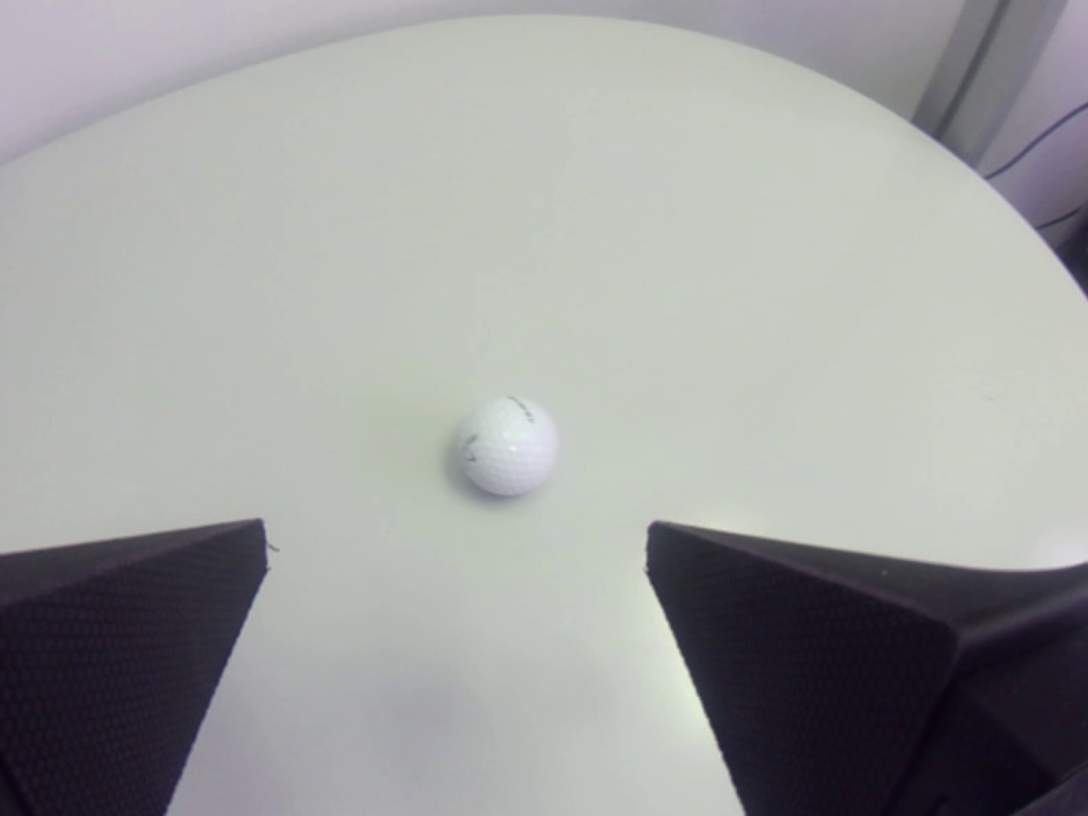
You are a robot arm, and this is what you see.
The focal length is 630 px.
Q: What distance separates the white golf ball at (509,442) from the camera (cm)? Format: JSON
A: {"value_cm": 25}
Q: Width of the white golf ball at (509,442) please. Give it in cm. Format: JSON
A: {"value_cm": 4}
